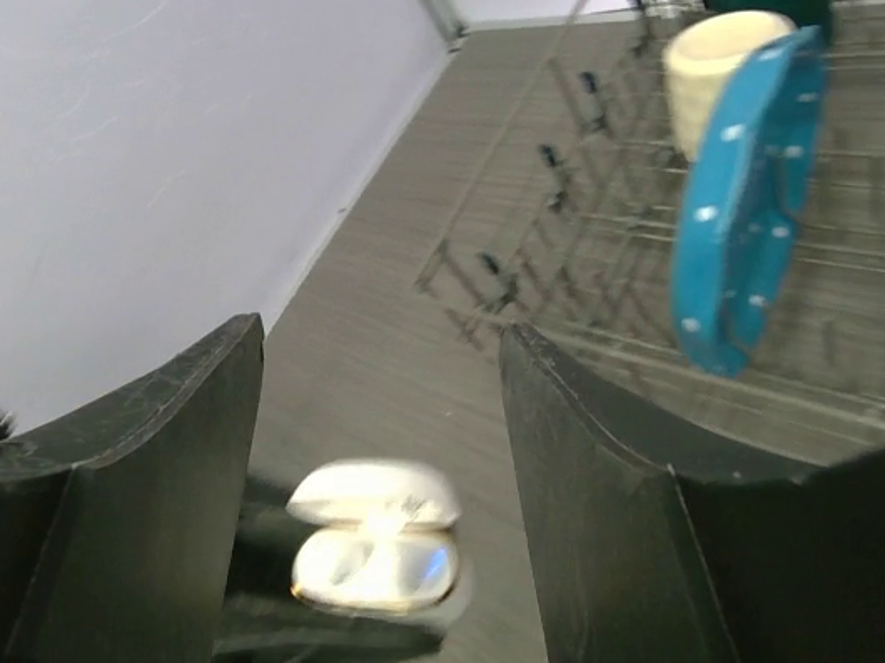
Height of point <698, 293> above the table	180 millimeters
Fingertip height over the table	356 millimeters
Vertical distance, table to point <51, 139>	284 millimeters
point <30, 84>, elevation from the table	328 millimeters
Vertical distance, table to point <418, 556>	286 millimeters
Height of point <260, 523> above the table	288 millimeters
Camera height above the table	463 millimeters
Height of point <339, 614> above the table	279 millimeters
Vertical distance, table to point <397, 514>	290 millimeters
